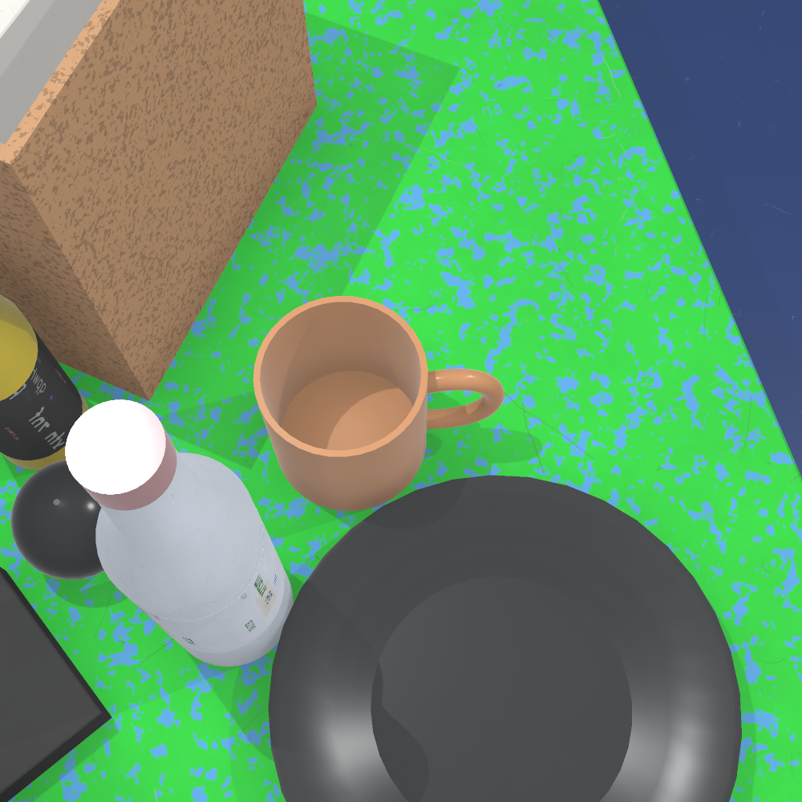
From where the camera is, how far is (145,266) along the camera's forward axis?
53.0 centimetres

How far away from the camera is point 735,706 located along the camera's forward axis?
20.38 inches

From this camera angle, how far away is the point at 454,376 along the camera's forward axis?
52.2 centimetres

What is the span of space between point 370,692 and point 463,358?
0.583ft

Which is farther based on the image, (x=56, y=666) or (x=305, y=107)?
(x=305, y=107)

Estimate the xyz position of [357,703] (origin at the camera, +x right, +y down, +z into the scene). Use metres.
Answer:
(-0.020, 0.140, 0.536)

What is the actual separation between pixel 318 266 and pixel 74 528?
7.76 inches

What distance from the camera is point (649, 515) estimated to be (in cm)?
57.4

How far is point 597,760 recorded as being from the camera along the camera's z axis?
528mm

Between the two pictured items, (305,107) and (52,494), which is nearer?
(52,494)

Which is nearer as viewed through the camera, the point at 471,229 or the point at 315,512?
the point at 315,512

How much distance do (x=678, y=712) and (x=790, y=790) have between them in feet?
0.20

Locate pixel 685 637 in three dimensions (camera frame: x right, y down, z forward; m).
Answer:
(0.131, 0.110, 0.535)

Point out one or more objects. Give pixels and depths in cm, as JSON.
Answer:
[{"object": "bottle", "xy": [180, 536], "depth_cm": 39.1}]

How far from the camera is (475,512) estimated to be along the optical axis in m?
0.56

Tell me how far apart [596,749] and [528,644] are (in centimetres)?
5.6

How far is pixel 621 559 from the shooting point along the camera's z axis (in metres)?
0.55

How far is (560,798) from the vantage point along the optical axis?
1.712 ft
